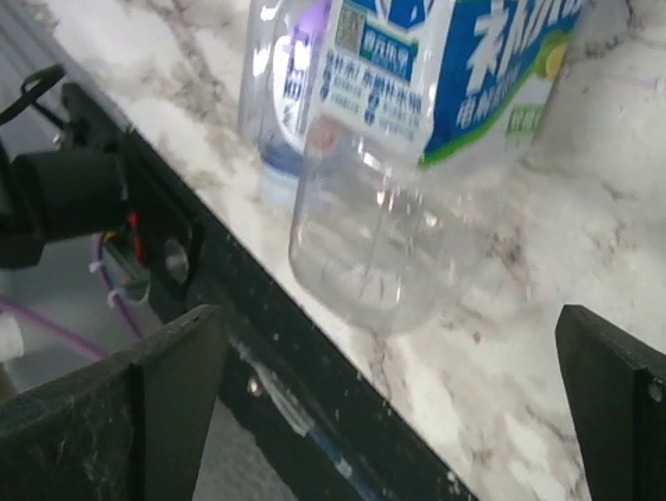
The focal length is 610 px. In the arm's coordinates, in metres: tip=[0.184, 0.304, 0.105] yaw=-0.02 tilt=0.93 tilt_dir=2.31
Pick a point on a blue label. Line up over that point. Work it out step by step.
Blue label: at (503, 30)
Going straight down, the gripper lands at: (570, 245)
Gap right in the image ≈ 0.006 m (measured in the arm's xy plane; from this camera angle, the point appears left of the landing spot)
Gap up in the image ≈ 0.069 m
Image right, in the arm's axes = (cos(yaw), sin(yaw)) = (cos(-0.02), sin(-0.02)) = (1.000, -0.020)
Image up, in the arm's axes = (-sin(yaw), cos(yaw)) = (0.020, 1.000)
Move = gap right × image right + gap up × image up = 0.006 × (1.000, -0.020) + 0.069 × (0.020, 1.000) = (0.007, 0.069) m
New position = tip + move = (0.184, 0.304) + (0.007, 0.069) = (0.191, 0.373) m
Distance to move = √(0.007² + 0.069²) = 0.069 m
Lined up before the move (within 0.02 m)? 0.069 ≥ 0.02, so no
